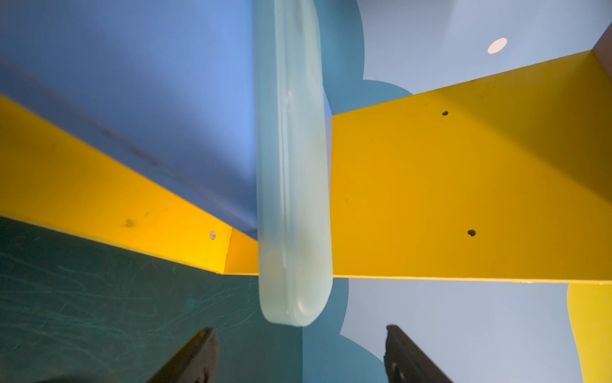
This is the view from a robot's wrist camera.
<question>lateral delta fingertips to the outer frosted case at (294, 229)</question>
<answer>0.004m left</answer>
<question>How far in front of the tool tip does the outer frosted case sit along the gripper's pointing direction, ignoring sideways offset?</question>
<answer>0.028m</answer>
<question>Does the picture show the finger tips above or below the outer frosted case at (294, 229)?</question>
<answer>below</answer>
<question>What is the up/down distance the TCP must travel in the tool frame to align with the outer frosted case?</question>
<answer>0.031m up</answer>
